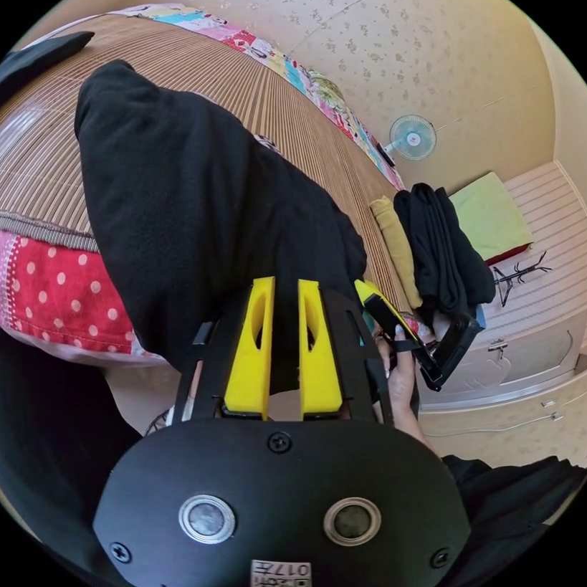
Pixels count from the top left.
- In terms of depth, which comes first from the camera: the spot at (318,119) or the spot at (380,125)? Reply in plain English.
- The spot at (318,119) is nearer.
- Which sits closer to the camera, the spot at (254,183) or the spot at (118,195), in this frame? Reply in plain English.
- It's the spot at (118,195).
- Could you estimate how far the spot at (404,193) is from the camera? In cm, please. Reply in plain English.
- The spot at (404,193) sits about 57.9 centimetres away.
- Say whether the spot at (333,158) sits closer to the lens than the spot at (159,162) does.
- No
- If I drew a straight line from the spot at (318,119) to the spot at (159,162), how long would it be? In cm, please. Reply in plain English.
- It comes to 78.4 centimetres.
